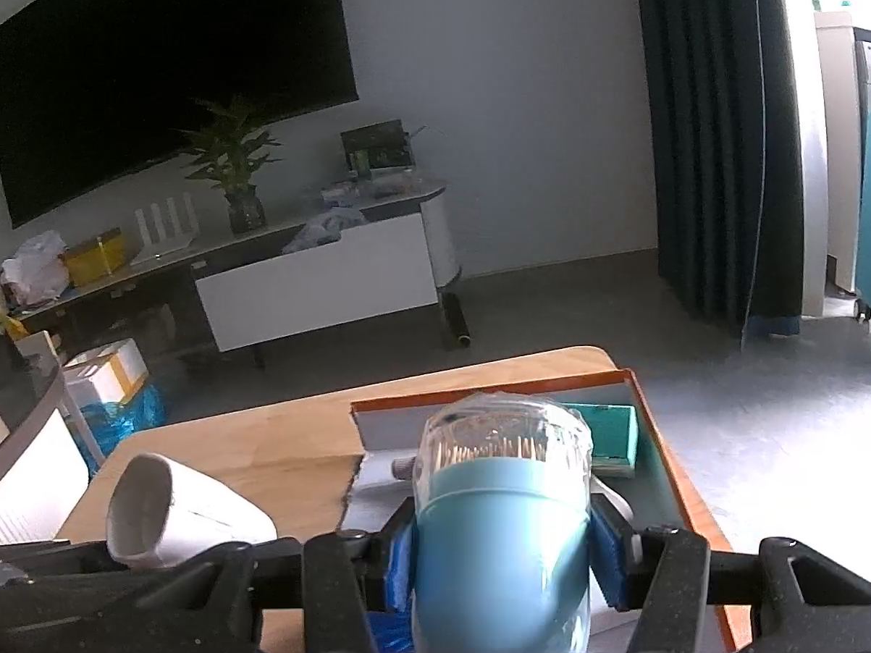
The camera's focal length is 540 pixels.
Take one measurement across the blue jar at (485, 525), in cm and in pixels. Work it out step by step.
Physical span ≈ 3.9 cm
Endpoints: (415, 525), (590, 526)
Apparent span = √((590 - 415)² + (526 - 525)²) = 175 px
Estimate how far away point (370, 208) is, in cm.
123.7
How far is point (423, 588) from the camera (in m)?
0.108
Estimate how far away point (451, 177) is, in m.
1.548
